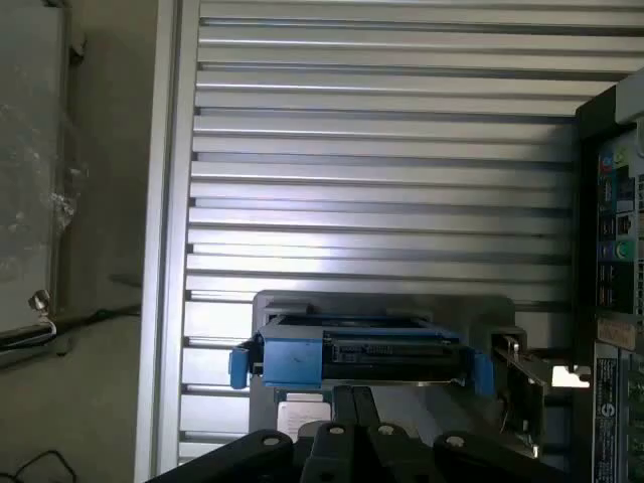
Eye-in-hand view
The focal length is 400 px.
For this image, is the disk near x=386, y=351 less than 28 cm away from the camera?
(A) Yes
(B) No
(A) Yes
For this image, is pixel x=255, y=212 less than 10 cm away from the camera?
(A) Yes
(B) No
(B) No
For this image, is pixel x=161, y=282 less than 80 cm away from the camera?
(A) Yes
(B) No
(A) Yes
For this image, is pixel x=74, y=364 less than 80 cm away from the camera?
(A) No
(B) Yes
(A) No
